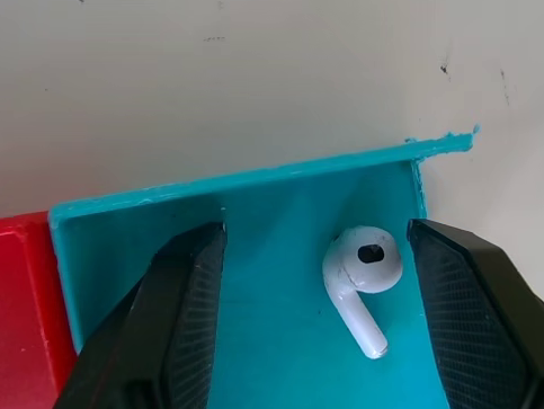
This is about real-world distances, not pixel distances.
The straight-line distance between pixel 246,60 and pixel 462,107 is 58 millimeters.
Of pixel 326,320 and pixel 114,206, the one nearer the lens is pixel 114,206.
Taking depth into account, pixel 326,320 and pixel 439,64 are 73 millimeters apart.
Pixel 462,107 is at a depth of 116 millimeters.
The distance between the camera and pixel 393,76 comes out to 113 millimeters.
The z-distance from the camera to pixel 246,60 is 110 millimeters.
